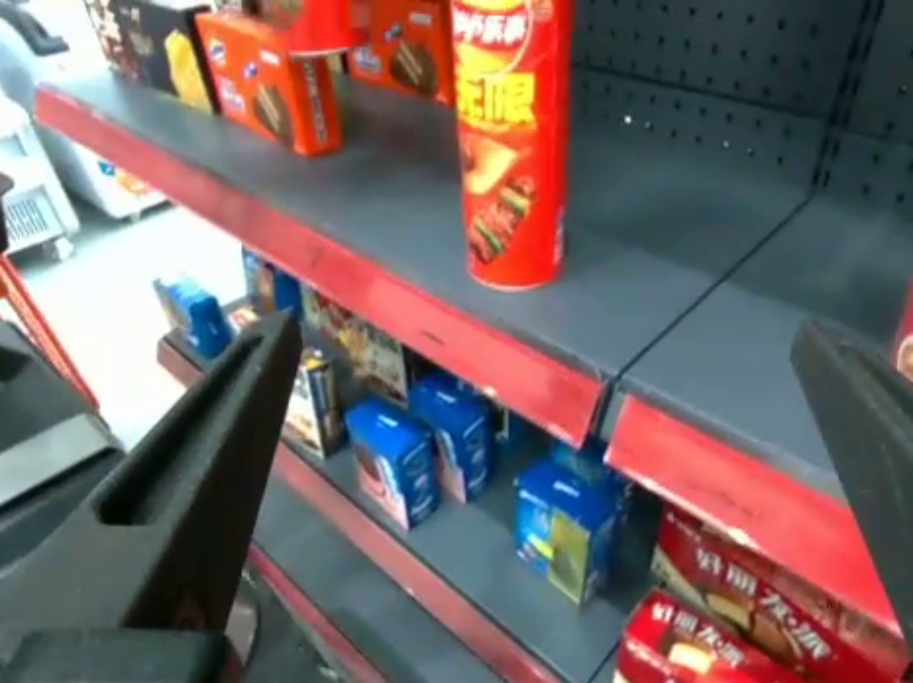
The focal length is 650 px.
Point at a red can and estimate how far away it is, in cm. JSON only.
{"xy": [511, 32], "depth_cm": 32.3}
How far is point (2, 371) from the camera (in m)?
0.518
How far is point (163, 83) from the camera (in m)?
0.738
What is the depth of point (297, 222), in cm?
50.6
